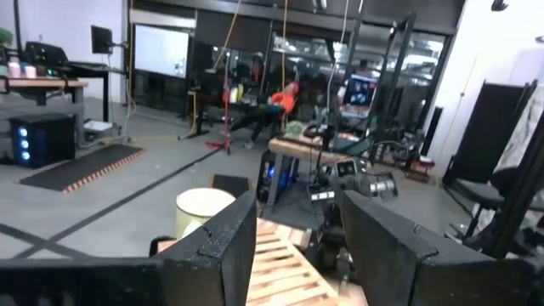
Say the depth of the surface at (459, 94). (in meters) Answer in JSON.
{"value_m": 4.61}
Next, the distance between the surface at (201, 159) and the surface at (522, 25). (in meters) Answer in JSON.
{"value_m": 5.10}
I'm trying to figure out if the surface at (244, 181) or the surface at (201, 159) is closer to the camera. Which? Answer in JSON.
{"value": "surface at (244, 181)"}
nearer the camera? the surface at (522, 25) or the surface at (246, 268)
Answer in JSON.
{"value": "surface at (246, 268)"}
distance from the surface at (459, 94) to the surface at (244, 181)? (in meters) Answer in JSON.
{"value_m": 3.93}
Checking: how far is the surface at (174, 140) from my camera right now? (in meters) Answer in JSON.
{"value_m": 4.79}
How far do you reckon the surface at (174, 140) is from the surface at (228, 25)? (in meters) Answer in JSON.
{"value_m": 2.40}
